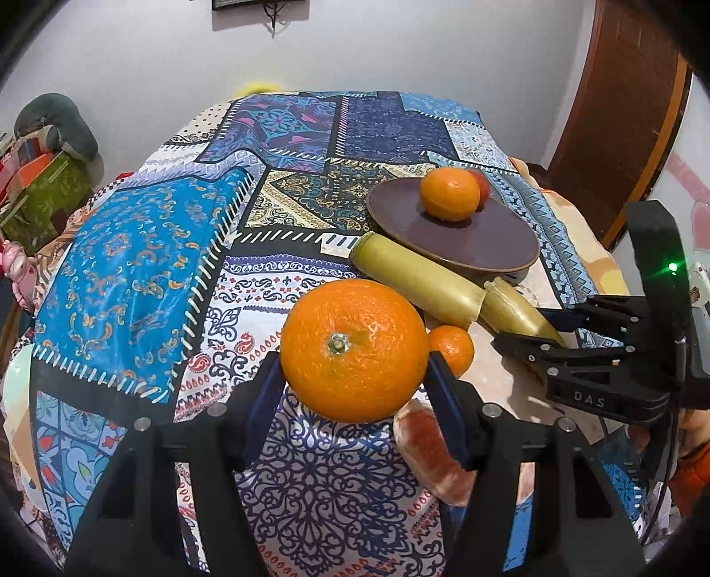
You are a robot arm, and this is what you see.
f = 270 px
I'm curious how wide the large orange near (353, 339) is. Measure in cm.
5.8
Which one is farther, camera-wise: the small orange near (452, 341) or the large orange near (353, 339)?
small orange
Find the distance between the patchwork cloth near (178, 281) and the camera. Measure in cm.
19.7
